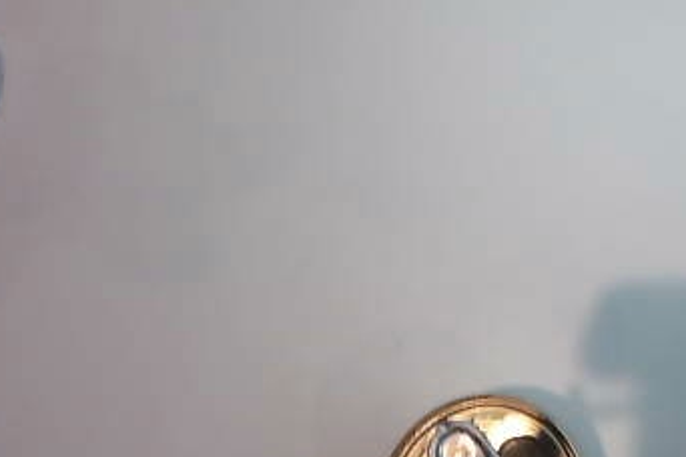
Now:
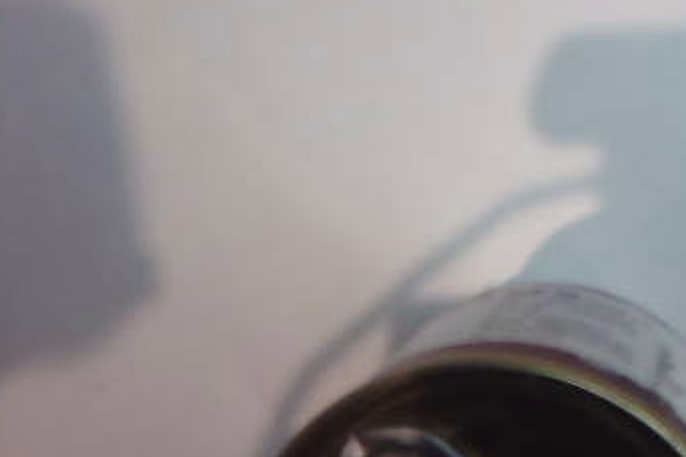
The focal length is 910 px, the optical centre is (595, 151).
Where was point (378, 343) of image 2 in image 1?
out of view
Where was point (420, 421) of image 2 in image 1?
moved
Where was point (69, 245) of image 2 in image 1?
out of view
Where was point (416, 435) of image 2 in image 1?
moved
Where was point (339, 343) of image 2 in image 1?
out of view
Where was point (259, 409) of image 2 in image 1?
out of view
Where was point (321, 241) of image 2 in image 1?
out of view
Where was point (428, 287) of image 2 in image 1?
out of view
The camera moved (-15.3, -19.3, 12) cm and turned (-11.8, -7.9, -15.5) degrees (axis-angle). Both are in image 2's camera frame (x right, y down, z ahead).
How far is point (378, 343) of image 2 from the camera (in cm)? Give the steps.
In image 1: out of view, so can't triangulate
Depth ≈ 21.2 cm
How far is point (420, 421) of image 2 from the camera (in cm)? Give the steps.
In image 1: it moved, so can't triangulate
Depth ≈ 8.9 cm
